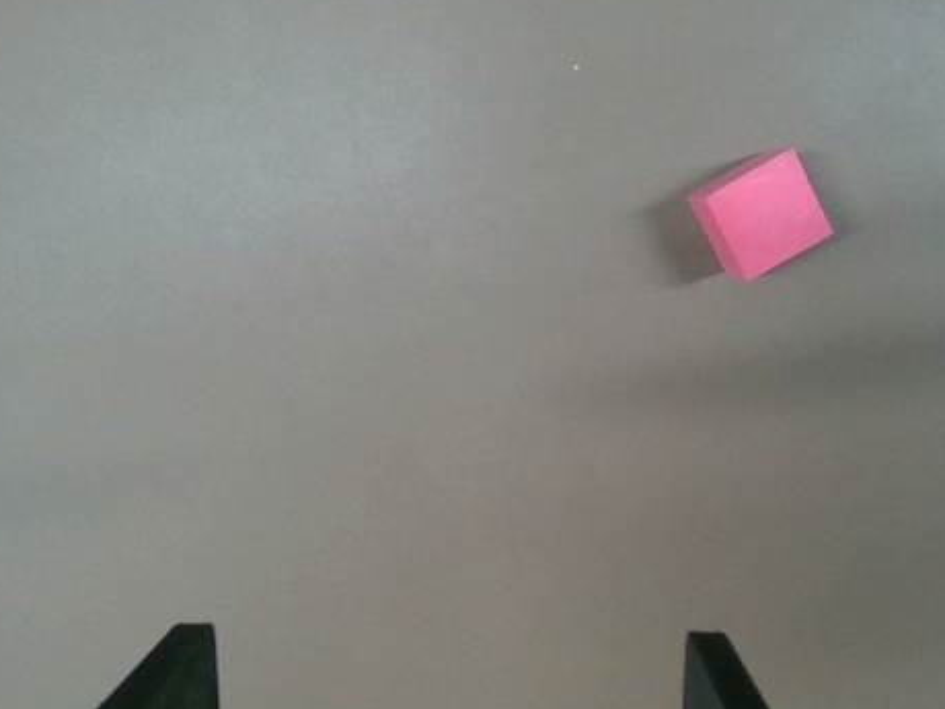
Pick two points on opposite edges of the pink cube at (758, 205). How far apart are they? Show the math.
Physical span ~ 6.4 cm
Edge pixels: (737, 167), (787, 259)
Span in the image = sqrt((787 - 737)**2 + (259 - 167)**2) = 105 px
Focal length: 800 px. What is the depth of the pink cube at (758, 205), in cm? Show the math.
Distance = focal length * physical span / span in the image = 800 * 6.4 / 105 = 48.8 cm
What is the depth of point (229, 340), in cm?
58.1
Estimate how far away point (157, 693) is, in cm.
12.5
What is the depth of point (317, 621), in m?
0.631
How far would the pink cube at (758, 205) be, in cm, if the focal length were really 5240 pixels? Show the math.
Distance = focal length * physical span / span in the image = 5240 * 6.4 / 105 = 319.4 cm
